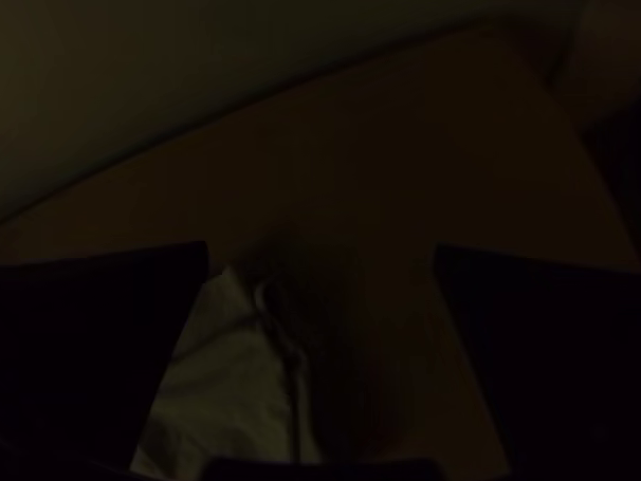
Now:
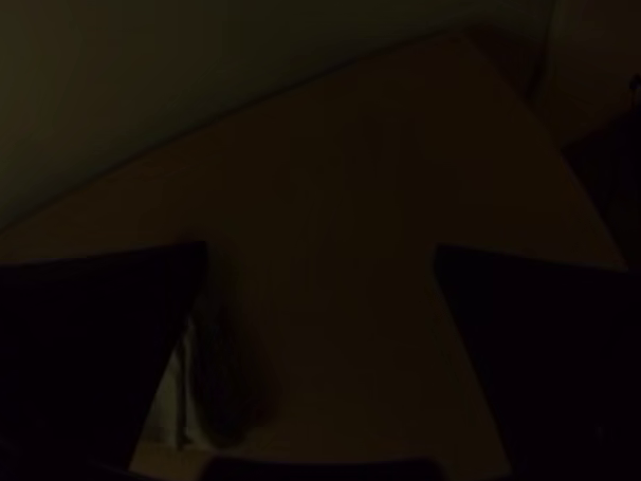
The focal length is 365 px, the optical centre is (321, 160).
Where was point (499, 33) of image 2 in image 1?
[529, 22]
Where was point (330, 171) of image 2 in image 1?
[351, 189]
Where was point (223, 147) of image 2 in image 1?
[222, 151]
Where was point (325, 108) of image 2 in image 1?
[343, 108]
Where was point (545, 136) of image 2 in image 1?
[587, 157]
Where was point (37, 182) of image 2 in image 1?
[15, 184]
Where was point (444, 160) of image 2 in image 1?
[482, 180]
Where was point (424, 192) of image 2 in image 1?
[459, 219]
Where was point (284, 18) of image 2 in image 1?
[296, 0]
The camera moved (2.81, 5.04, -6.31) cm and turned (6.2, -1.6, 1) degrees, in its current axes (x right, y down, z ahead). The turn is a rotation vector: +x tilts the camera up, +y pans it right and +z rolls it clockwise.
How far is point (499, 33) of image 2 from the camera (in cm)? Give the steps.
In image 1: (529, 22)
Lens distortion: too large to triangulate
Depth ≈ 55.6 cm
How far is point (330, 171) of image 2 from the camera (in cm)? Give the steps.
In image 1: (351, 189)
Lens distortion: small
Without the rotation = (351, 189) rotated by (-6.2, 1.6, -1) degrees = (363, 229)
Disparity in y = 229 - 171 = 58 px
Pixels from centre = 229 - 160 = 69 px
Depth = (focal length · move down - pixels from centre · move ahead) / disparity = (365 · 5.04 - 69 · (-6.31)) / 58 = (1839.6 - (-435.39)) / 58 = 2274.99 / 58 = 39.2 cm
